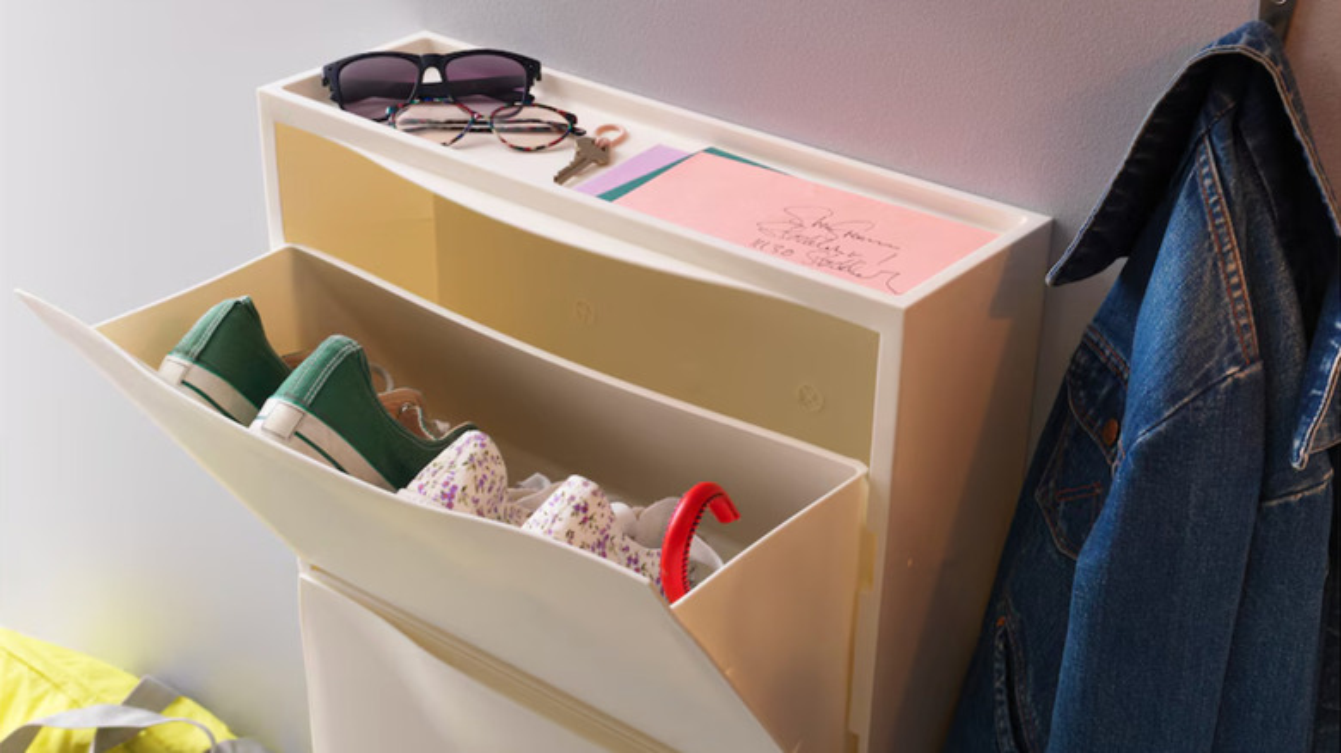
**Question:** what's the real distance the green canvas sneaker at 346,420 to the eyeglasses at 408,83
Use cm. Just the number.
**Answer:** 28

**Question:** Measure longest side of the eyeglasses at 408,83. Use cm. Just the number.
**Answer:** 15

**Question:** depth from camera for the floral printed shoe at 621,533
Use cm. Just the number.
**Answer:** 134

**Question:** From where this photo was taken, how far away is the eyeglasses at 408,83? Use cm. Just the number.
**Answer:** 156

**Question:** I'd like the real length of the sunglasses lens at 485,78, please. Use cm. Just the number.
**Answer:** 6

